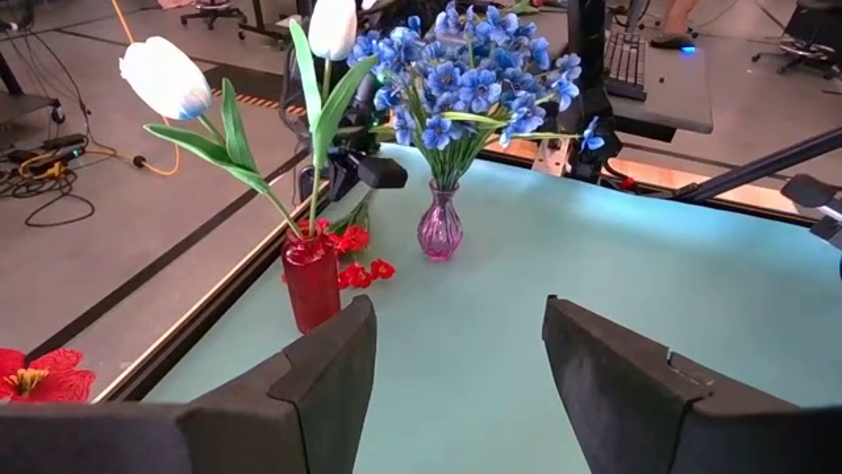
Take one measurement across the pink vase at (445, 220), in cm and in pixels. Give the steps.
Actual size ≈ 4.9 cm
Opposite edges: (421, 220), (459, 220)
Apparent size = 459 − 421 = 38 px
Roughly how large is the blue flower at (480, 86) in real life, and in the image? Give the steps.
Actual size ≈ 3.8 cm
Opposite edges: (480, 70), (480, 112)
Apparent size = 112 − 70 = 42 px
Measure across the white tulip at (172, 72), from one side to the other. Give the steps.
Actual size ≈ 3.5 cm
Opposite edges: (144, 101), (188, 57)
Apparent size = √((188 − 144)² + (101 − 57)²) = 62 px
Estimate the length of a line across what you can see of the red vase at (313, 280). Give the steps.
Actual size ≈ 4.9 cm
Opposite edges: (287, 283), (337, 278)
Apparent size = √((337 − 287)² + (283 − 278)²) = 50 px
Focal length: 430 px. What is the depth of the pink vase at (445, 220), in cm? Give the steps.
Distance from the camera = focal length × actual size ÷ apparent size = 430 × 4.9 ÷ 38 = 55.4 cm
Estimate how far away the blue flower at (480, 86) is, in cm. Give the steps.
Distance from the camera = focal length × actual size ÷ apparent size = 430 × 3.8 ÷ 42 = 38.9 cm
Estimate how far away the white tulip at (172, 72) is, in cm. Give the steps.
Distance from the camera = focal length × actual size ÷ apparent size = 430 × 3.5 ÷ 62 = 24.3 cm
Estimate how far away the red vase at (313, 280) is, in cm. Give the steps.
Distance from the camera = focal length × actual size ÷ apparent size = 430 × 4.9 ÷ 50 = 42.1 cm
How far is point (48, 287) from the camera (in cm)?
163.5
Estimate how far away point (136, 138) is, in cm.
253.3
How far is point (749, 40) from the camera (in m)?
4.552
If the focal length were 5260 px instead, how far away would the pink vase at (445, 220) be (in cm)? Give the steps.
Distance from the camera = focal length × actual size ÷ apparent size = 5260 × 4.9 ÷ 38 = 678.3 cm
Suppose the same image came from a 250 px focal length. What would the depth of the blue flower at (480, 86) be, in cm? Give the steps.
Distance from the camera = focal length × actual size ÷ apparent size = 250 × 3.8 ÷ 42 = 22.6 cm
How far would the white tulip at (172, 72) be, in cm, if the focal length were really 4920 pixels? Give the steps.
Distance from the camera = focal length × actual size ÷ apparent size = 4920 × 3.5 ÷ 62 = 277.7 cm
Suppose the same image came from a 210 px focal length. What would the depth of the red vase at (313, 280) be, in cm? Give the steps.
Distance from the camera = focal length × actual size ÷ apparent size = 210 × 4.9 ÷ 50 = 20.6 cm
